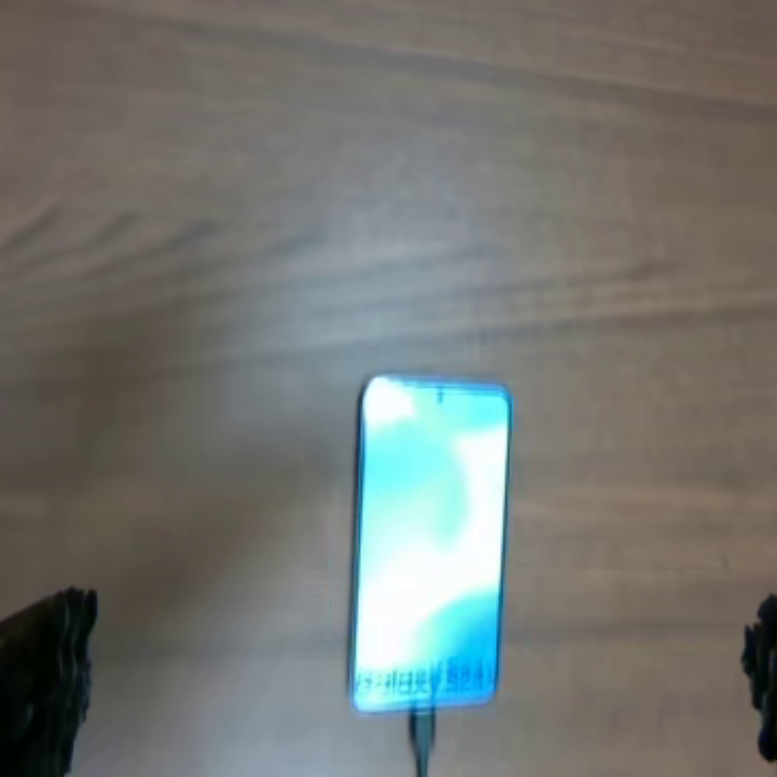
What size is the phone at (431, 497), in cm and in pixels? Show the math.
True size ≈ 16.3 cm
Edges: (424, 707), (436, 379)
Size in pixels = √((436 - 424)² + (707 - 379)²) = 328 px
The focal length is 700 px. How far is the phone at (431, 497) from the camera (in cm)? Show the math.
Distance = focal length × true size / size in pixels = 700 × 16.3 / 328 = 34.8 cm
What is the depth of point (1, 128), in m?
0.30
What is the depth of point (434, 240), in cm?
34.7
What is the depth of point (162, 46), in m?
0.31
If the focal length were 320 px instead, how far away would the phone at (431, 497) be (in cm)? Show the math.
Distance = focal length × true size / size in pixels = 320 × 16.3 / 328 = 15.9 cm
